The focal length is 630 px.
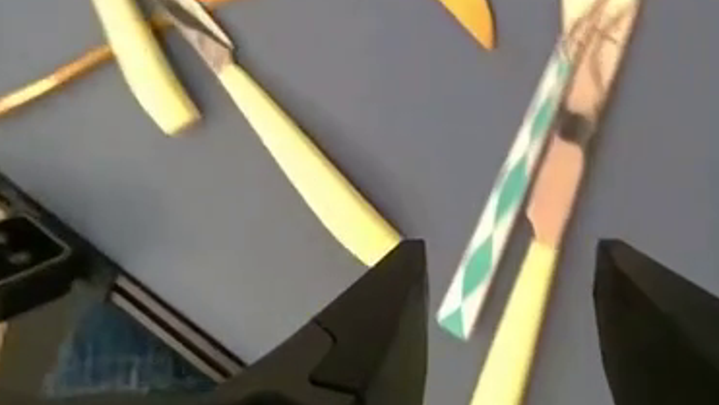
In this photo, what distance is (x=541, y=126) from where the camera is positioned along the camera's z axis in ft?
0.721

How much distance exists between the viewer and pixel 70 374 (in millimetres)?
380

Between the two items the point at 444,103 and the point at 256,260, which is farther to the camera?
the point at 256,260

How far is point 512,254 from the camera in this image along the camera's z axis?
0.240m

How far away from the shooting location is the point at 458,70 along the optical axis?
0.234 meters

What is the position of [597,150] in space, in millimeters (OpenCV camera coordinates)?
(85, -19, 213)

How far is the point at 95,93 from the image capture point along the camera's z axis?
0.341 meters

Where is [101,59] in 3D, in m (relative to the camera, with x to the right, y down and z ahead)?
(-0.126, -0.072, 0.328)

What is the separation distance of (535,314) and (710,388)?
0.178 meters

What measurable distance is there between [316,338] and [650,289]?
0.044m

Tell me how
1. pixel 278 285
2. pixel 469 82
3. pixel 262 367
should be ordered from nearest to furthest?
pixel 262 367
pixel 469 82
pixel 278 285

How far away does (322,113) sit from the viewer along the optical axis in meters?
0.272

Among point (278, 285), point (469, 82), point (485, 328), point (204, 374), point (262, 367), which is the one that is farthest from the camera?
point (204, 374)

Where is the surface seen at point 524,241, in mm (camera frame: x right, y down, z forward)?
(64, 15, 236)

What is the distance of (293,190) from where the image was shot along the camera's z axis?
29.3 cm

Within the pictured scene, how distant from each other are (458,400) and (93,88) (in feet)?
0.785

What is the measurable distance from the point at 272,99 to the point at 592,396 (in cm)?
18.3

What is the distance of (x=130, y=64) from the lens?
302 millimetres

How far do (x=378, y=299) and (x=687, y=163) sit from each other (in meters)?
0.163

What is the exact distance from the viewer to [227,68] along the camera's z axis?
286 millimetres

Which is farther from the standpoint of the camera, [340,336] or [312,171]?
[312,171]

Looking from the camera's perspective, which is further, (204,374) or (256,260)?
(204,374)

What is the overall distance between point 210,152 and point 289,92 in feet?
0.190
